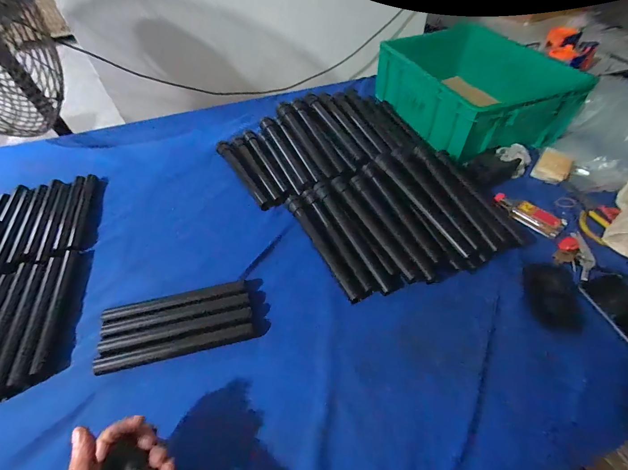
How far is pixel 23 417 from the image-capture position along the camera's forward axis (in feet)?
1.293

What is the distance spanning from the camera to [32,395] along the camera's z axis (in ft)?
1.346

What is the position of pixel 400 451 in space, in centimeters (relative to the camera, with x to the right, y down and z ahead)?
(10.5, 26.5, 36.0)

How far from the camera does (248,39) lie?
1.267m

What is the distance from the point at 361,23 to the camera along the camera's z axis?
4.195 feet

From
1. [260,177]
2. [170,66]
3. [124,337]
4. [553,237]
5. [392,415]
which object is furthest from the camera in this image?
[170,66]

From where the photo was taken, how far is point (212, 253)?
545 millimetres

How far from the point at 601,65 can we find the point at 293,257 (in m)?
1.334

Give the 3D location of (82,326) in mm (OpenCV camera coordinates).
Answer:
(-371, 147, 473)

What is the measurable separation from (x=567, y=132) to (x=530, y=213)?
1.099 feet

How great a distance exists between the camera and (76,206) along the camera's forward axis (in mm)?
642

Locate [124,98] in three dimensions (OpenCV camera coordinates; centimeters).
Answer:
(-75.2, -54.4, 117.2)

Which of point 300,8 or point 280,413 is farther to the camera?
point 300,8

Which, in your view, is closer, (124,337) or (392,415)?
(392,415)

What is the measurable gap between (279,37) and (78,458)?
1487mm

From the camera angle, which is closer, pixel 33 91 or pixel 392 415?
pixel 392 415

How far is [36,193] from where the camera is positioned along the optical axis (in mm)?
669

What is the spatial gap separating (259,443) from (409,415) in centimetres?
19.5

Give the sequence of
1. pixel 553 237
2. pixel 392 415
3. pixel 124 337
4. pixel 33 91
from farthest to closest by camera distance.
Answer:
1. pixel 33 91
2. pixel 553 237
3. pixel 124 337
4. pixel 392 415

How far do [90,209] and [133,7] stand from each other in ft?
2.673

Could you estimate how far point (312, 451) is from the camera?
14.00 inches

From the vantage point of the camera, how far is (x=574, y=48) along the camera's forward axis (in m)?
0.962

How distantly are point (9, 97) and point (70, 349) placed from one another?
0.753 m
